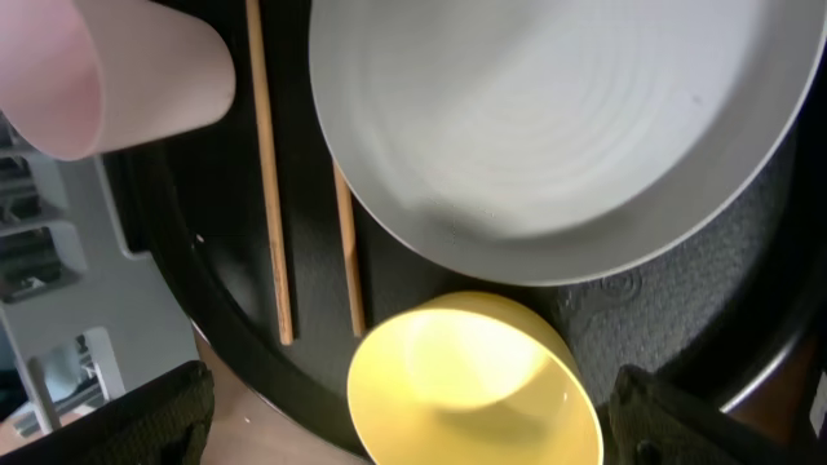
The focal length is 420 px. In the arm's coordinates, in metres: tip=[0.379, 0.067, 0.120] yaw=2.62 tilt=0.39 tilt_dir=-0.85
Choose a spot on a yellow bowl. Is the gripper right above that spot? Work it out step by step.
Yellow bowl: at (467, 394)
Spot straight below the gripper: (501, 234)
Error right in the picture: about -0.013 m
Error up in the picture: about -0.098 m
Picture right, in the arm's axes = (cos(yaw), sin(yaw)) = (cos(2.62), sin(2.62)) = (-0.867, 0.498)
Picture up, in the arm's axes = (-sin(yaw), cos(yaw)) = (-0.498, -0.867)
Move = error right * picture right + error up * picture up = -0.013 * (-0.867, 0.498) + (-0.098) * (-0.498, -0.867) = (0.060, 0.078) m
Goal = tip + move = (0.379, 0.067) + (0.060, 0.078) = (0.439, 0.145) m
Length of the move = sqrt(0.060^2 + 0.078^2) = 0.098 m
Lined up (within 0.02 m)? 0.098 >= 0.02, so no
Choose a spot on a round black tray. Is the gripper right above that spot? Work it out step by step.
Round black tray: at (190, 175)
Spot straight below the gripper: (501, 234)
Error right in the picture: about -0.203 m
Error up in the picture: about 0.015 m
Picture right, in the arm's axes = (cos(yaw), sin(yaw)) = (cos(2.62), sin(2.62)) = (-0.867, 0.498)
Picture up, in the arm's axes = (-sin(yaw), cos(yaw)) = (-0.498, -0.867)
Move = error right * picture right + error up * picture up = -0.203 * (-0.867, 0.498) + 0.015 * (-0.498, -0.867) = (0.169, -0.114) m
Goal = tip + move = (0.379, 0.067) + (0.169, -0.114) = (0.548, -0.047) m
Length of the move = sqrt(0.169^2 + (-0.114)^2) = 0.204 m
Lined up (within 0.02 m)? 0.204 >= 0.02, so no
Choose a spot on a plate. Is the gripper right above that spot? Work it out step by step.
Plate: at (552, 128)
Spot straight below the gripper: (501, 234)
Error right in the picture: about 0.019 m
Error up in the picture: about 0.050 m
Picture right, in the arm's axes = (cos(yaw), sin(yaw)) = (cos(2.62), sin(2.62)) = (-0.867, 0.498)
Picture up, in the arm's axes = (-sin(yaw), cos(yaw)) = (-0.498, -0.867)
Move = error right * picture right + error up * picture up = 0.019 * (-0.867, 0.498) + 0.050 * (-0.498, -0.867) = (-0.041, -0.034) m
Goal = tip + move = (0.379, 0.067) + (-0.041, -0.034) = (0.338, 0.033) m
Length of the move = sqrt((-0.041)^2 + (-0.034)^2) = 0.053 m
Lined up (within 0.02 m)? 0.053 >= 0.02, so no
